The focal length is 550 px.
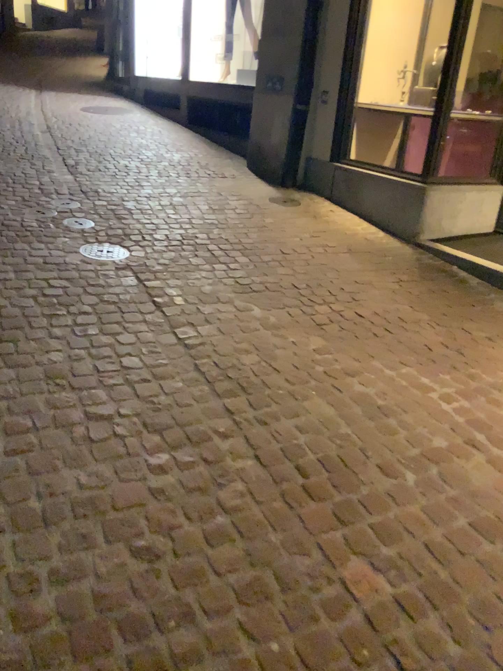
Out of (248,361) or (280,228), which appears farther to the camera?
(280,228)

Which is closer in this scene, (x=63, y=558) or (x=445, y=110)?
(x=63, y=558)

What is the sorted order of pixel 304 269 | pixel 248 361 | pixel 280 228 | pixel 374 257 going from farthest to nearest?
pixel 280 228 > pixel 374 257 > pixel 304 269 > pixel 248 361

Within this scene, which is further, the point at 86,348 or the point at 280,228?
the point at 280,228

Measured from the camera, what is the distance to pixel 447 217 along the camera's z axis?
4371mm

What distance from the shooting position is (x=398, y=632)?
4.73ft

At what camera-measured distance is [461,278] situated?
384 cm

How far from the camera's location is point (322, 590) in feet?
5.02

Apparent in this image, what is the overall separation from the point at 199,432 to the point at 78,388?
52 cm

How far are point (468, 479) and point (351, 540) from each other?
1.89 ft

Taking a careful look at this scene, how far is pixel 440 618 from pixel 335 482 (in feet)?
1.75

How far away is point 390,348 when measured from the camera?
2814 millimetres

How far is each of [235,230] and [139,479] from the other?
8.64ft

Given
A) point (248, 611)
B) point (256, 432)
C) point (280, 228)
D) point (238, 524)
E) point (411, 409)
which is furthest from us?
point (280, 228)

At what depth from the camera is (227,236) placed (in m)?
4.00

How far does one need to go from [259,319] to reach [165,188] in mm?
2294

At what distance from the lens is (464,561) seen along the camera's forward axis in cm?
167

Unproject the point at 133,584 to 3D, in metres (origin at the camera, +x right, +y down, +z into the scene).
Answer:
(-0.31, 0.68, 1.46)

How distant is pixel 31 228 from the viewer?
358 centimetres

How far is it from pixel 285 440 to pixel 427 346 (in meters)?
1.18

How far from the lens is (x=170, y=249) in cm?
364

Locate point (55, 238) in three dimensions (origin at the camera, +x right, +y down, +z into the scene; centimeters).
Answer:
(-124, -57, 350)

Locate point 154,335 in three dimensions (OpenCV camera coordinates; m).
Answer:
(-0.45, 0.03, 2.62)
